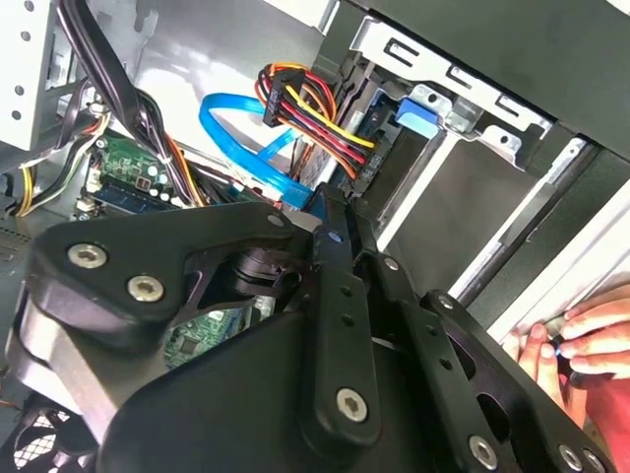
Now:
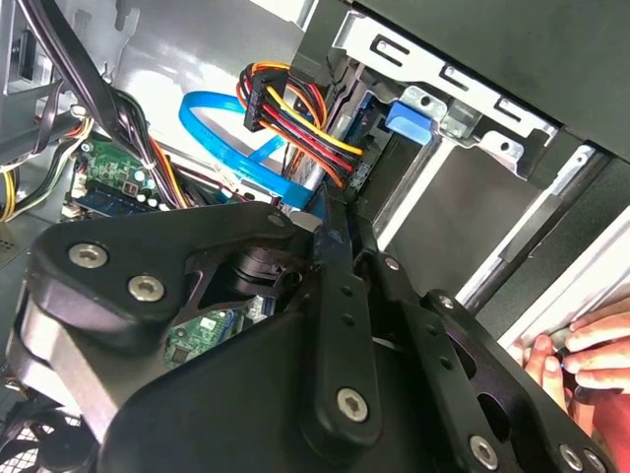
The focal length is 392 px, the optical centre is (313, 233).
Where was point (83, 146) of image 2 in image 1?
[98, 142]
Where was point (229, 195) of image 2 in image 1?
[241, 189]
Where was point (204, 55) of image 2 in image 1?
[216, 56]
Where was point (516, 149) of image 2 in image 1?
[514, 142]
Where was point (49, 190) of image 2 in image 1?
[64, 185]
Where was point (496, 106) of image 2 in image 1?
[497, 103]
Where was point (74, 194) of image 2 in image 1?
[89, 189]
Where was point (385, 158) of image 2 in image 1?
[395, 150]
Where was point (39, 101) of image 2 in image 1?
[60, 100]
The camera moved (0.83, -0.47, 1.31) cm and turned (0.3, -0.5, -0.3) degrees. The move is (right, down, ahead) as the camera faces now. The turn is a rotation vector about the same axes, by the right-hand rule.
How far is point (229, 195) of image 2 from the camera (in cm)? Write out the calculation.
Match in image 1: (241, 189)
Lens distortion: small
Corrected for the turn = (241, 189) rotated by (-0.3, 0.5, 0.3) degrees = (245, 191)
Disparity in x = 245 - 229 = 16 px
Pixels from centre = 245 - 313 = -68 px
Depth = (focal length * move right - pixels from centre * move ahead) / disparity = (392 * 0.83 - (-68) * 1.31) / 16 = (325.36 - (-89.08)) / 16 = 414.44 / 16 = 25.9 cm
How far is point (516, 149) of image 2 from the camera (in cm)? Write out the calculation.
Match in image 1: (514, 142)
Lens distortion: small
Corrected for the turn = (514, 142) rotated by (-0.3, 0.5, 0.3) degrees = (519, 145)
Disparity in y = 145 - 149 = -4 px, too small to triangulate
Depth by eye ~ 14.6 cm
